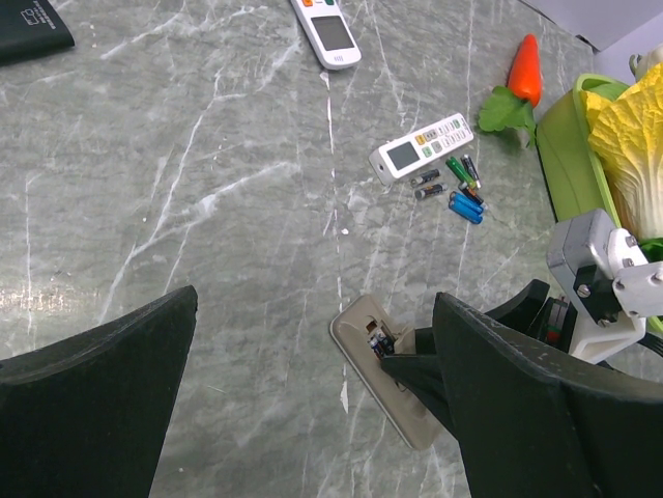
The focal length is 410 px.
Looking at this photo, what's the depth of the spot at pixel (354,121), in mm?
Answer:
405 millimeters.
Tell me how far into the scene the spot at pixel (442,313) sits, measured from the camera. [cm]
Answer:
13.6 centimeters.
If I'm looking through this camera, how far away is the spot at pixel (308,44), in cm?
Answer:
40.1 centimeters.
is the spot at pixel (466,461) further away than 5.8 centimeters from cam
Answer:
Yes.
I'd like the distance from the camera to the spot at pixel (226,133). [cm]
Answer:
33.0 centimeters.
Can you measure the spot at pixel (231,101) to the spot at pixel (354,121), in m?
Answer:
0.125 meters.
